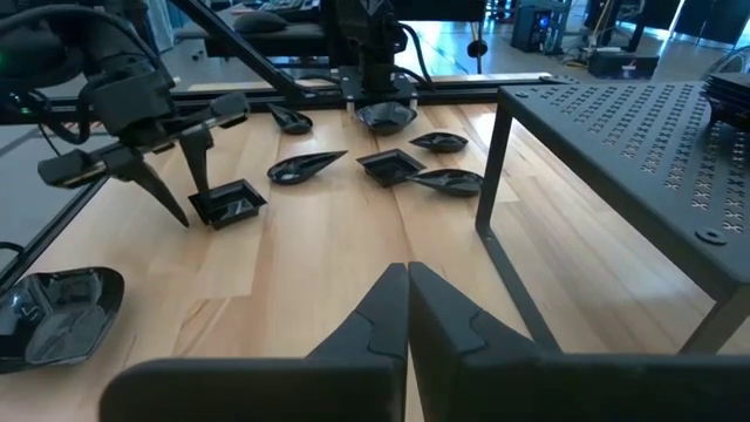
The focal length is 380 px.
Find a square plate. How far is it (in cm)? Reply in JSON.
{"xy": [389, 165], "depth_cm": 45.8}
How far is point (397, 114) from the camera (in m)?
0.565
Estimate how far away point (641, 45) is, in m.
3.835
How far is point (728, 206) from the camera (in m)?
0.159
